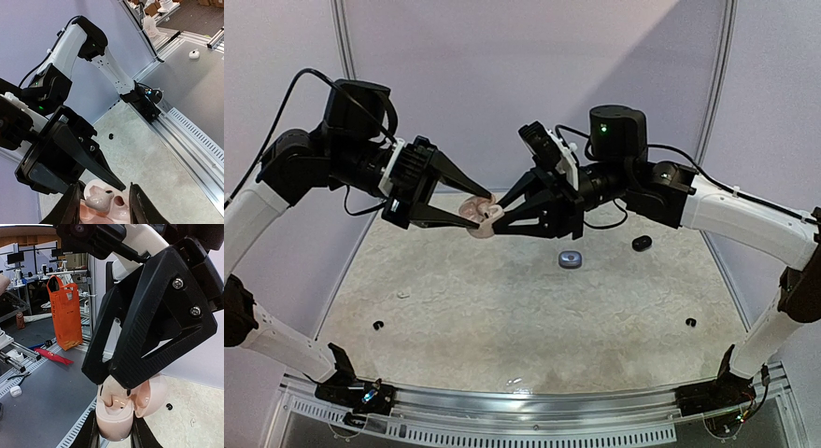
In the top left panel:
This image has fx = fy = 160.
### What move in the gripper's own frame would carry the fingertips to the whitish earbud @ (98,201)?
4 mm left, then 10 mm down, then 1 mm back

